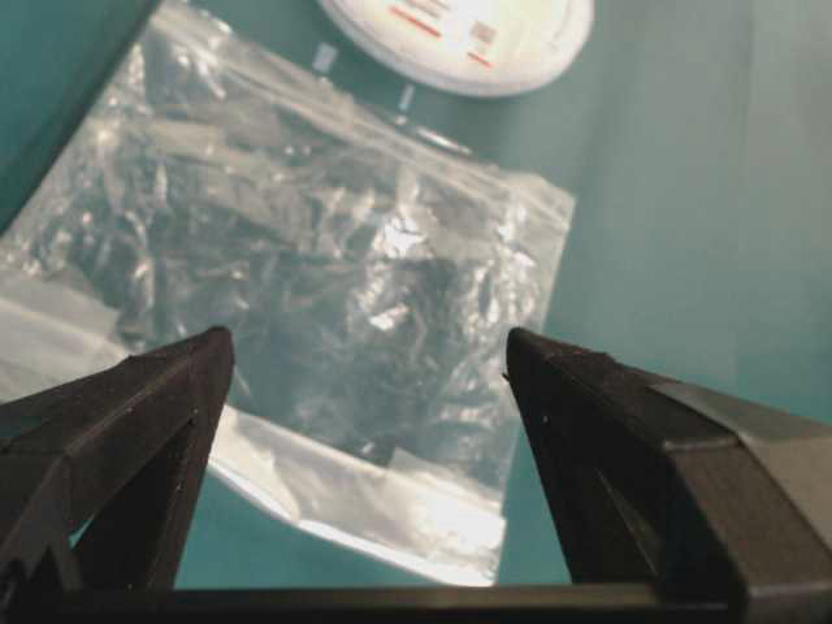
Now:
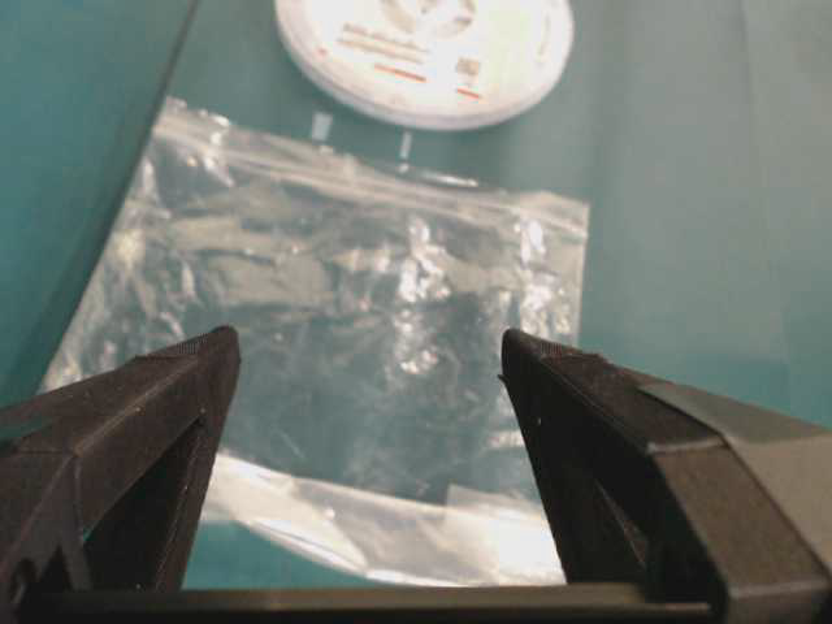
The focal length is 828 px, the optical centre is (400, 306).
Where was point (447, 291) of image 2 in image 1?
[425, 254]
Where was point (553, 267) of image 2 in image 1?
[531, 251]
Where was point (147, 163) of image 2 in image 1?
[138, 51]
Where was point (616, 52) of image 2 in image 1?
[626, 54]
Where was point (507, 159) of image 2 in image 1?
[505, 134]
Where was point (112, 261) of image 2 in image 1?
[82, 147]
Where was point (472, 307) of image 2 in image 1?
[447, 274]
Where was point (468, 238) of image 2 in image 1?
[454, 205]
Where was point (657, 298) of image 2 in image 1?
[624, 303]
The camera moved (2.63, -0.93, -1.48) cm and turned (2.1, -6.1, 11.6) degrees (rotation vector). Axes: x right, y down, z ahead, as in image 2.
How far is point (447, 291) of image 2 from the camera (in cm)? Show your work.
Match in image 1: (425, 254)
Lens distortion: small
Corrected for the turn = (425, 254) rotated by (-2.1, 6.1, -11.6) degrees = (505, 271)
Disparity in x = 505 - 447 = 58 px
Pixels from centre = 505 - 400 = 105 px
Depth = (focal length * move right - pixels from centre * move ahead) / disparity = (828 * 2.63 - 105 * (-1.48)) / 58 = (2177.64 - (-155.4)) / 58 = 2333.04 / 58 = 40.2 cm
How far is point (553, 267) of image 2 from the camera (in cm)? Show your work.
Match in image 1: (531, 251)
Lens distortion: small
Corrected for the turn = (531, 251) rotated by (-2.1, 6.1, -11.6) degrees = (611, 246)
Disparity in x = 611 - 553 = 58 px
Pixels from centre = 611 - 400 = 211 px
Depth = (focal length * move right - pixels from centre * move ahead) / disparity = (828 * 2.63 - 211 * (-1.48)) / 58 = (2177.64 - (-312.28)) / 58 = 2489.92 / 58 = 42.9 cm
